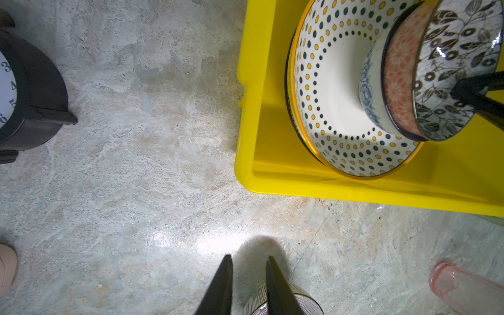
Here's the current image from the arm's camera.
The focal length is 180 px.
Fingers closer to the dotted plate seen at column 340, row 26 or the yellow plastic bin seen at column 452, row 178?
That would be the dotted plate.

